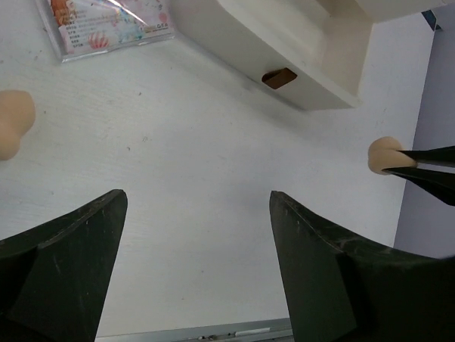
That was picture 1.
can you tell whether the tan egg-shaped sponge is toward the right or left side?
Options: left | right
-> left
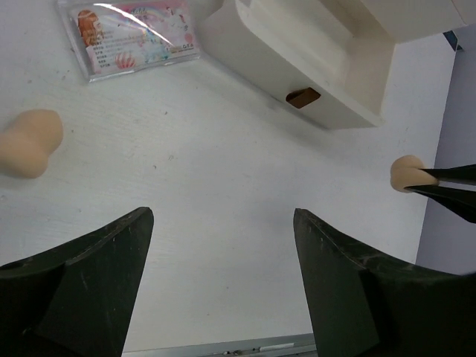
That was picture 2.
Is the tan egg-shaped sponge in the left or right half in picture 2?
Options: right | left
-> left
